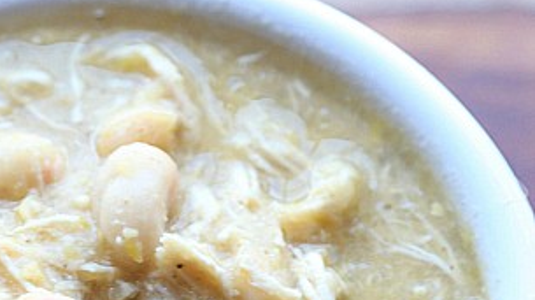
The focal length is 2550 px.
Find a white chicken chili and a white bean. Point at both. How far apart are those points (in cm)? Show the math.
White chicken chili: at (60, 283), depth ≈ 33.1 cm
White bean: at (135, 202), depth ≈ 32.9 cm
Difference across the image ≈ 1.4 cm
Depth difference = 33.1 − 32.9 = 0.2 cm
Straight-line distance = √(difference across the image² + depth difference²) = √(1.4² + 0.2²) = 1.4 cm
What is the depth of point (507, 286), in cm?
32.9
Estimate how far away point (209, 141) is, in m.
0.347
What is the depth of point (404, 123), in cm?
34.4
